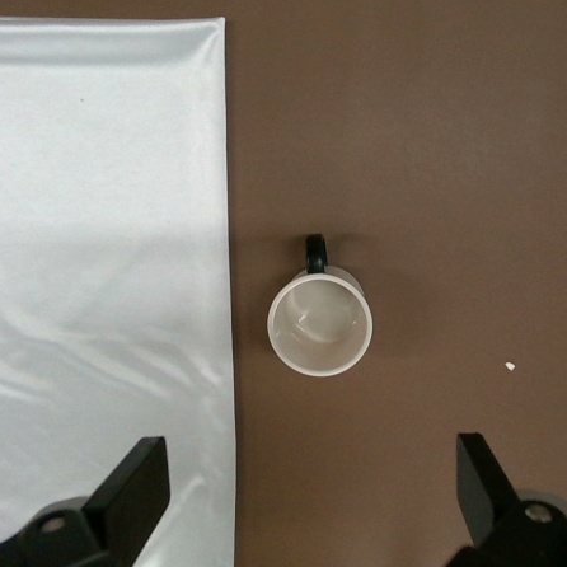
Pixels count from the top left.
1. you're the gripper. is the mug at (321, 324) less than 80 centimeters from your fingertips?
yep
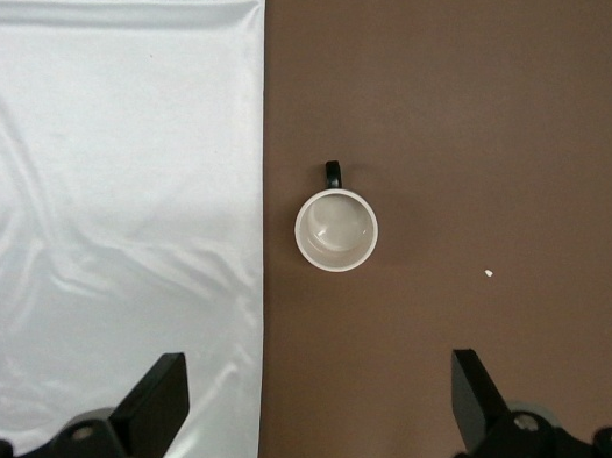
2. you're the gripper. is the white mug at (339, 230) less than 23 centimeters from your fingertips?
nope
